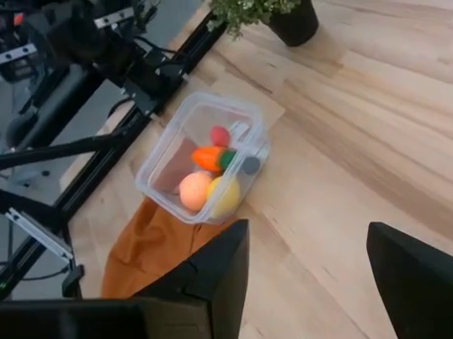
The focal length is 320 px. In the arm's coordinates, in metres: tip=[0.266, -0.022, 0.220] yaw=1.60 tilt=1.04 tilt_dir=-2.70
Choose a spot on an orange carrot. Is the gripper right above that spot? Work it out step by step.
Orange carrot: pixel (209, 159)
Spot straight below the gripper: (436, 320)
Gap right in the picture ≈ -0.237 m
Gap up in the picture ≈ 0.223 m
Picture right, in the arm's axes = (cos(yaw), sin(yaw)) = (cos(1.60), sin(1.60)) = (-0.029, 1.000)
Picture up, in the arm's axes = (-sin(yaw), cos(yaw)) = (-1.000, -0.029)
Move = gap right · picture right + gap up · picture up = -0.237 · (-0.029, 1.000) + 0.223 · (-1.000, -0.029) = (-0.216, -0.243) m
Goal = tip + move = (0.266, -0.022) + (-0.216, -0.243) = (0.050, -0.265) m
Length of the move = √((-0.216)² + (-0.243)²) = 0.325 m
Lined up (within 0.02 m)? 0.325 ≥ 0.02, so no
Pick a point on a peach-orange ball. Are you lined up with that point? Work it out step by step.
Peach-orange ball: pixel (195, 191)
Spot straight below the gripper: (436, 320)
Gap right in the picture ≈ -0.250 m
Gap up in the picture ≈ 0.173 m
Picture right, in the arm's axes = (cos(yaw), sin(yaw)) = (cos(1.60), sin(1.60)) = (-0.029, 1.000)
Picture up, in the arm's axes = (-sin(yaw), cos(yaw)) = (-1.000, -0.029)
Move = gap right · picture right + gap up · picture up = -0.250 · (-0.029, 1.000) + 0.173 · (-1.000, -0.029) = (-0.166, -0.255) m
Goal = tip + move = (0.266, -0.022) + (-0.166, -0.255) = (0.100, -0.277) m
Length of the move = √((-0.166)² + (-0.255)²) = 0.304 m
Lined up (within 0.02 m)? 0.304 ≥ 0.02, so no
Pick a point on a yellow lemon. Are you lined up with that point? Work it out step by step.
Yellow lemon: pixel (227, 195)
Spot straight below the gripper: (436, 320)
Gap right in the picture ≈ -0.197 m
Gap up in the picture ≈ 0.155 m
Picture right, in the arm's axes = (cos(yaw), sin(yaw)) = (cos(1.60), sin(1.60)) = (-0.029, 1.000)
Picture up, in the arm's axes = (-sin(yaw), cos(yaw)) = (-1.000, -0.029)
Move = gap right · picture right + gap up · picture up = -0.197 · (-0.029, 1.000) + 0.155 · (-1.000, -0.029) = (-0.149, -0.201) m
Goal = tip + move = (0.266, -0.022) + (-0.149, -0.201) = (0.117, -0.223) m
Length of the move = √((-0.149)² + (-0.201)²) = 0.250 m
Lined up (within 0.02 m)? 0.250 ≥ 0.02, so no
